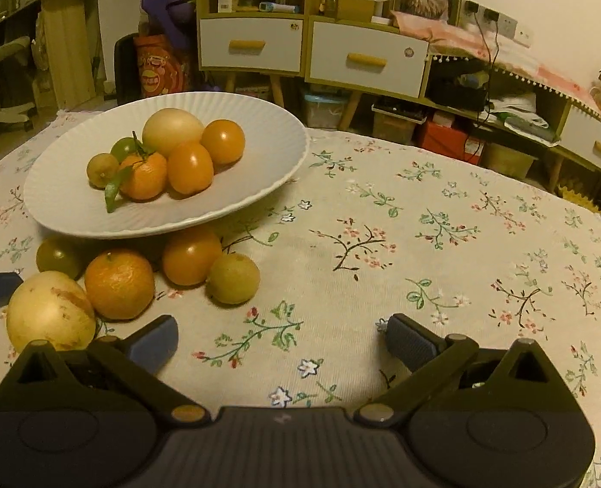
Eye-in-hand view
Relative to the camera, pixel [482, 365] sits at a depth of 7.5cm.
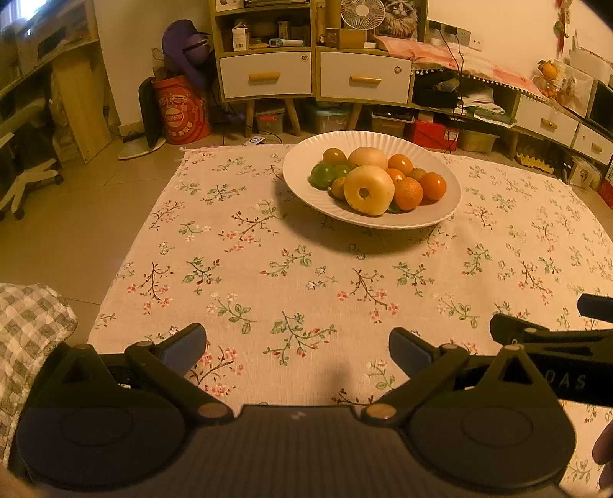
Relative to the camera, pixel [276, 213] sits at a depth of 31.9cm.
